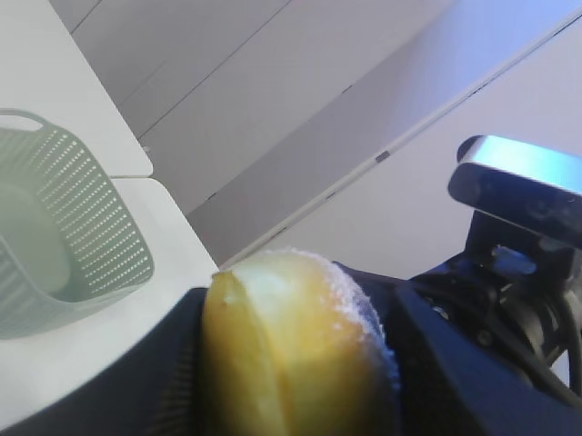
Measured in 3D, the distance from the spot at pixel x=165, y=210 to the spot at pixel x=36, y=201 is 0.7 feet.
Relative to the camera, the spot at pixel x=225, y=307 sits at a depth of 0.3 feet.
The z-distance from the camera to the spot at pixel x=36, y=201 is 1.7 feet.
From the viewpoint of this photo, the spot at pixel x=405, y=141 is 4.3 feet away.
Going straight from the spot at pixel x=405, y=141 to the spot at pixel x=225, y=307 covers 4.3 feet.
